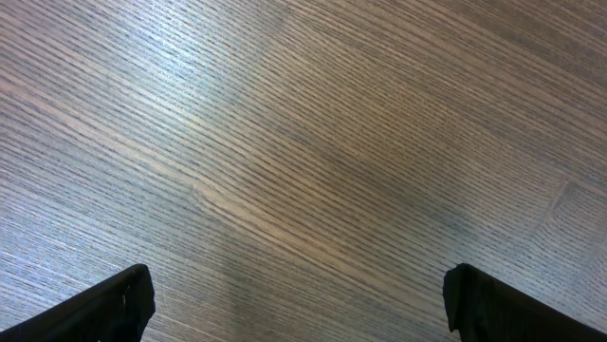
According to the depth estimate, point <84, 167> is 14.2 centimetres from the camera.
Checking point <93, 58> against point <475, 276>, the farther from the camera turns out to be point <93, 58>.
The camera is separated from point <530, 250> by 15.9 centimetres.
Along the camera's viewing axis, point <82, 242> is 14.5 centimetres out.
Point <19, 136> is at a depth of 13.9 centimetres.
